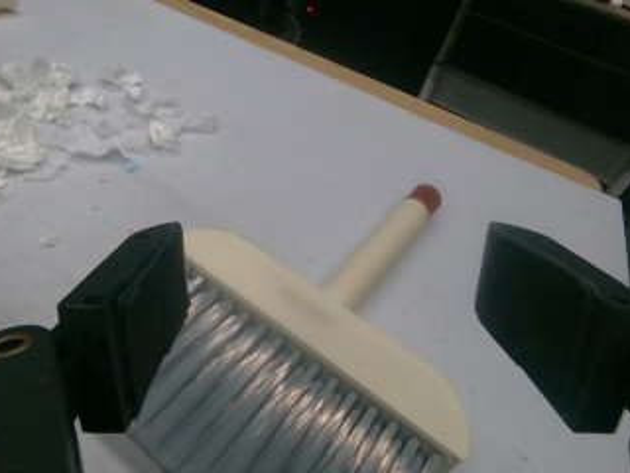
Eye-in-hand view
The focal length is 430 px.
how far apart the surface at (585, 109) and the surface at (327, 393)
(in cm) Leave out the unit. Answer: 164.7
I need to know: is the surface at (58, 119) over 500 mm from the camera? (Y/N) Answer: N
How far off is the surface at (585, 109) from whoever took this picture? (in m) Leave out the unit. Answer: 1.473
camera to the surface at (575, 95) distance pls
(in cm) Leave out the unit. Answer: 146.5
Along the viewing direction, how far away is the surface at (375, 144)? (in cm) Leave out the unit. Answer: 38.0
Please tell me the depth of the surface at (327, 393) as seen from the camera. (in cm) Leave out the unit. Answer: 19.4
